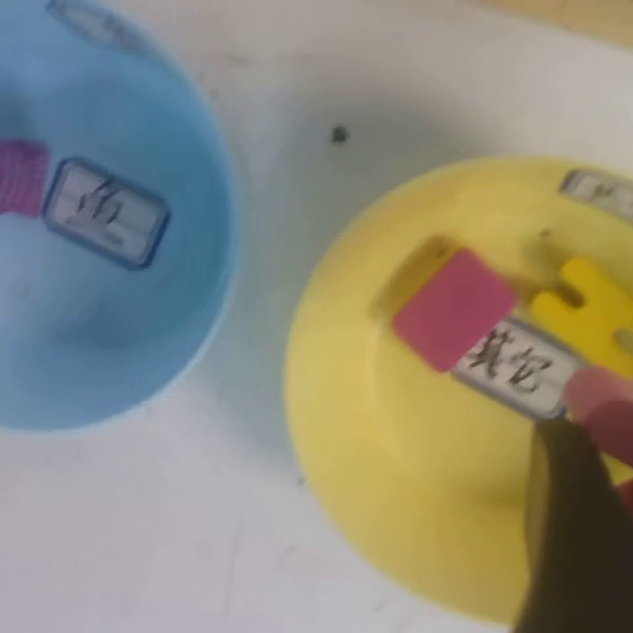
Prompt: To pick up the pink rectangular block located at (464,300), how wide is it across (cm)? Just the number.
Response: 2.2

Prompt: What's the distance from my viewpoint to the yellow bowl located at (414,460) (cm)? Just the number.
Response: 24.4

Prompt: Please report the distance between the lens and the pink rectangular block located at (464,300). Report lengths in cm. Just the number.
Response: 22.4

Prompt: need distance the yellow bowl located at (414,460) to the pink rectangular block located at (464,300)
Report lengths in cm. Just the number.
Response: 5.4

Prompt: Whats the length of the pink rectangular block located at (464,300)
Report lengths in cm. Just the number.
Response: 3.1

